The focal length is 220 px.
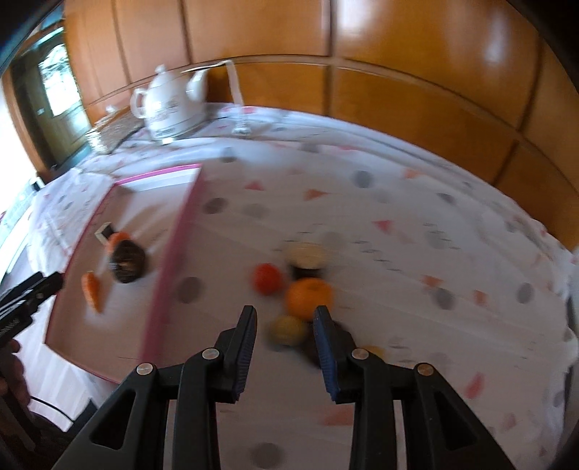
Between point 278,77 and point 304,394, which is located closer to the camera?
point 304,394

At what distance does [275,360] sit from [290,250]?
11.6cm

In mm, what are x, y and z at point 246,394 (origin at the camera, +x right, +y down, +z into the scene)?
(-31, 118, 156)

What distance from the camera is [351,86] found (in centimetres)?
31.4

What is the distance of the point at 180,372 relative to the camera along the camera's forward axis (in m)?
0.068

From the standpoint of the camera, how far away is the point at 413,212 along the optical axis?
272mm

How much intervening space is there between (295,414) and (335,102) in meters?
0.485

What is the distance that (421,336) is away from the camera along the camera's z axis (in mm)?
180

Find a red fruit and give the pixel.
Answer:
(266, 278)

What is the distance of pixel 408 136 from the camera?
0.334 meters

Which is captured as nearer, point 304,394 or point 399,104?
point 304,394

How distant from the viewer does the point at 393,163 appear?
282 millimetres

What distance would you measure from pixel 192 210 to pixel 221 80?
39.2 centimetres

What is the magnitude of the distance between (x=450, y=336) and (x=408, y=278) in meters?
0.084

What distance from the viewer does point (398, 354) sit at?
0.566 ft

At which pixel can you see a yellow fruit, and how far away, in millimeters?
(287,329), 169 millimeters

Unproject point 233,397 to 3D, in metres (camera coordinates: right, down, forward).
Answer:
(-0.017, 0.048, 0.062)

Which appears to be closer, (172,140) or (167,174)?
(167,174)

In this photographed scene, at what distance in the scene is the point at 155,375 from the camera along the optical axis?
0.201 feet
